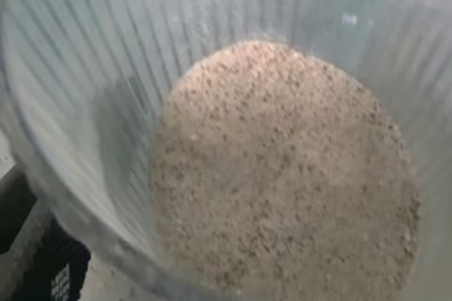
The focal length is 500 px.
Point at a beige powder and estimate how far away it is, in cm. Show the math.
Location: (285, 175)
Opposite edges: (157, 132), (416, 229)
Span in pixels = √((416 - 157)² + (229 - 132)²) = 277 px
True span ≈ 8.8 cm
Depth = focal length × true span / span in pixels = 500 × 8.8 / 277 = 15.9 cm
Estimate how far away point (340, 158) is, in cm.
16.5
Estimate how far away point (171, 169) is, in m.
0.158
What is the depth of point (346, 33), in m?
0.168
